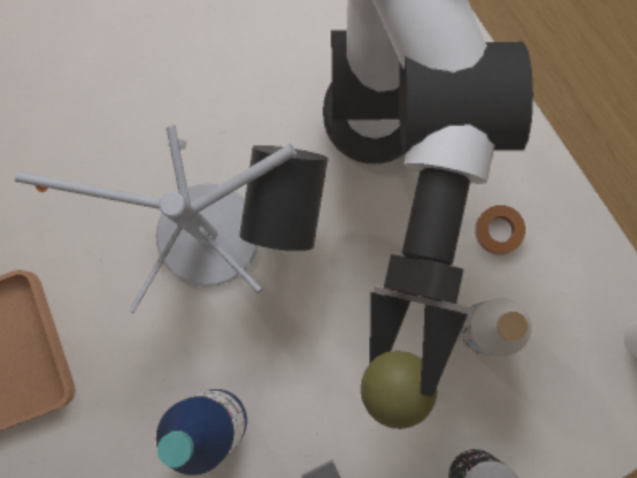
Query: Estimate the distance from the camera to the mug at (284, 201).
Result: approximately 94.8 cm
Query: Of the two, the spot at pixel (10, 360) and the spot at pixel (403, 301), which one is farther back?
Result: the spot at pixel (10, 360)
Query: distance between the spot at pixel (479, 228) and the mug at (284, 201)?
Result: approximately 29.9 cm
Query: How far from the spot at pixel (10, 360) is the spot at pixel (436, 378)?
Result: approximately 59.9 cm
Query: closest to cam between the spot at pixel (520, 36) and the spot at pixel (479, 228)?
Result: the spot at pixel (479, 228)
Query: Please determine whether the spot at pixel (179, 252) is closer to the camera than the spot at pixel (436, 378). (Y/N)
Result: N
